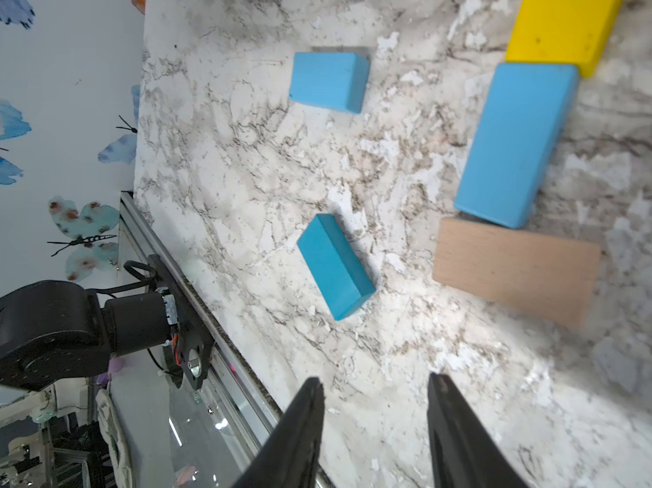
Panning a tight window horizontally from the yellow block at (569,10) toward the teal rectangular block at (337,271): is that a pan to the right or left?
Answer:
left
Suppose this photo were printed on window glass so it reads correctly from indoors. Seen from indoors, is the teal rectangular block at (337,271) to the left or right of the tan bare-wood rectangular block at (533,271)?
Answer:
left
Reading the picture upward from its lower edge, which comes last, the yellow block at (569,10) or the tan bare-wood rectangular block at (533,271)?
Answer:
the yellow block
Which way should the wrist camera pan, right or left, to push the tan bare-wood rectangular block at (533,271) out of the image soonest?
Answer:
left
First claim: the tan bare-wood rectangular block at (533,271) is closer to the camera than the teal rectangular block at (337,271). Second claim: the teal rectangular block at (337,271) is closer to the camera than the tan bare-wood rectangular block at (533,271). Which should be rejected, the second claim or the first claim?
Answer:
the second claim
